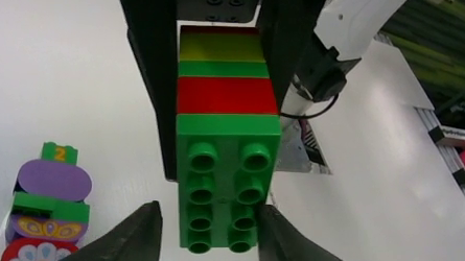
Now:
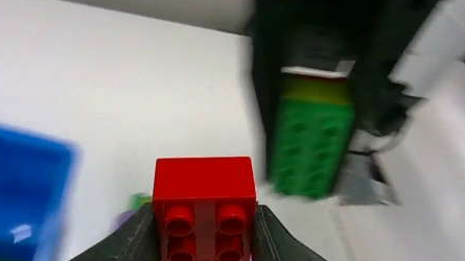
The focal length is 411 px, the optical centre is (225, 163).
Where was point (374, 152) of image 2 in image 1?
[308, 118]
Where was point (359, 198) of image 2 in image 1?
[291, 165]
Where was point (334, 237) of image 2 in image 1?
hidden
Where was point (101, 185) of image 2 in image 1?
[7, 133]
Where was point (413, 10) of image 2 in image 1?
moved
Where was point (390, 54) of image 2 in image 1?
moved
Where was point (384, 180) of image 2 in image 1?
[317, 149]
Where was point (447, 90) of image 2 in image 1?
[380, 70]
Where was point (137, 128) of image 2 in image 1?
[54, 76]
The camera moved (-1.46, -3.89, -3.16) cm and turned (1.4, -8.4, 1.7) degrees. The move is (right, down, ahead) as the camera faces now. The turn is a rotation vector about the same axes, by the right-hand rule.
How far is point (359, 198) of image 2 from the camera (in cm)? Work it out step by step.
In image 1: (291, 165)
Lens distortion: small
Corrected for the turn = (291, 165) rotated by (-1.4, 8.4, -1.7) degrees = (355, 172)
Parallax in y = 172 − 198 = -26 px
Pixels from centre = 172 − 163 = 9 px
Depth = (focal length × move down − pixels from centre × move ahead) ÷ parallax = (411 × (-3.89) − 9 × (-3.16)) ÷ (-26) = (-1598.79 − (-28.44)) ÷ (-26) = -1570.35 ÷ (-26) = 60.4 cm
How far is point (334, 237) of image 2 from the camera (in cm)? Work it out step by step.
In image 1: hidden, so can't triangulate
Depth by eye ≈ 54.4 cm
